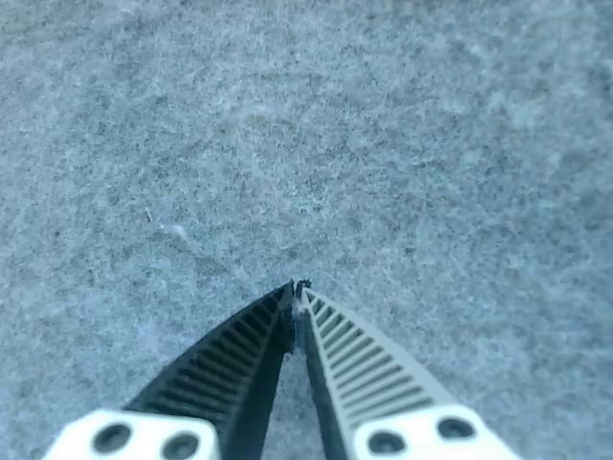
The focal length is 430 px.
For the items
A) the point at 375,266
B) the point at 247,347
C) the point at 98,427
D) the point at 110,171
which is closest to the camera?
the point at 98,427

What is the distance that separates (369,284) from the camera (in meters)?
0.120

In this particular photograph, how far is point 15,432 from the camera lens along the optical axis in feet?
0.475

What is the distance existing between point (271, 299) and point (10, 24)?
150 mm

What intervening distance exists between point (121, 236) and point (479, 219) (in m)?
0.109

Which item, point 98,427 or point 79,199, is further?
point 79,199

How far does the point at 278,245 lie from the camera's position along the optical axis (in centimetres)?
12.7

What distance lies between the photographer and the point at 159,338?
135mm

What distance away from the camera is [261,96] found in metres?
0.131

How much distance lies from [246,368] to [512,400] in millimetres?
69

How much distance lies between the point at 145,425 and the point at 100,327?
80 millimetres

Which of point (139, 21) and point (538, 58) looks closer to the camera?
point (538, 58)

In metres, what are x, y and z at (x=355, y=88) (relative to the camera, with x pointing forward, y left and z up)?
(0.124, -0.014, 0.040)

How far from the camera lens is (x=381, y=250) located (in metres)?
0.120

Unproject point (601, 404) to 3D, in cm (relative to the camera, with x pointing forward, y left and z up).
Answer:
(10.6, -7.2, -4.3)

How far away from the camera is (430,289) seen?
117mm

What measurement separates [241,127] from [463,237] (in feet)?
0.234

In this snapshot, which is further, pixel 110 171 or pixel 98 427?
pixel 110 171

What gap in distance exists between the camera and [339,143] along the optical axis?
0.124 m

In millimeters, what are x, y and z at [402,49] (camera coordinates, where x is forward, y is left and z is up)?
(121, -27, 50)

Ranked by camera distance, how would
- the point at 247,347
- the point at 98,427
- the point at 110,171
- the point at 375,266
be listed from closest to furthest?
1. the point at 98,427
2. the point at 247,347
3. the point at 375,266
4. the point at 110,171

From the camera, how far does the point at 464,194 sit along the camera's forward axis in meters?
0.115

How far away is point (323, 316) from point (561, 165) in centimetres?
7.1
